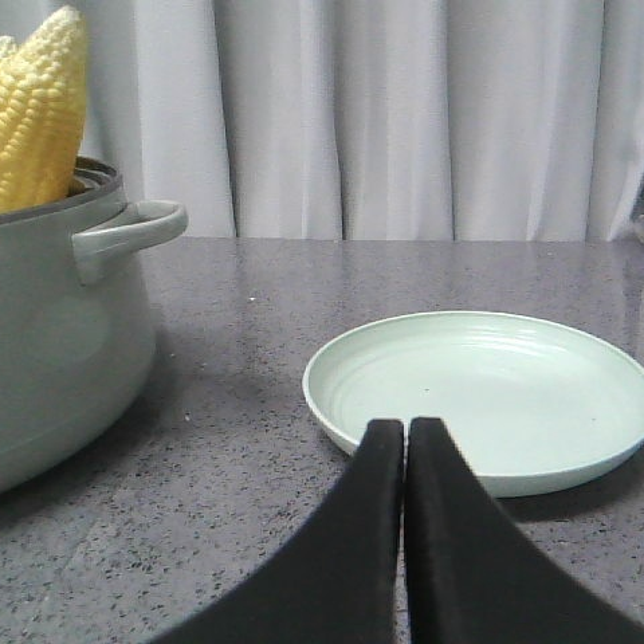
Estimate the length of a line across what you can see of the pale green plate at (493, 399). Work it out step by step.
Real span ≈ 19.6 cm
Edge pixels: (319, 349), (641, 443)
Span in the image = √((641 − 319)² + (443 − 349)²) = 335 px
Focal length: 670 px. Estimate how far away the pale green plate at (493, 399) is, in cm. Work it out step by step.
Depth = focal length × real span / span in the image = 670 × 19.6 / 335 = 39.2 cm
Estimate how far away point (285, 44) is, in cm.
72.0
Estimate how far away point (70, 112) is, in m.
0.30
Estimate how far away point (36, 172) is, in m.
0.30
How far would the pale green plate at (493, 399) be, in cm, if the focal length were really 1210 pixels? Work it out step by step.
Depth = focal length × real span / span in the image = 1210 × 19.6 / 335 = 70.8 cm
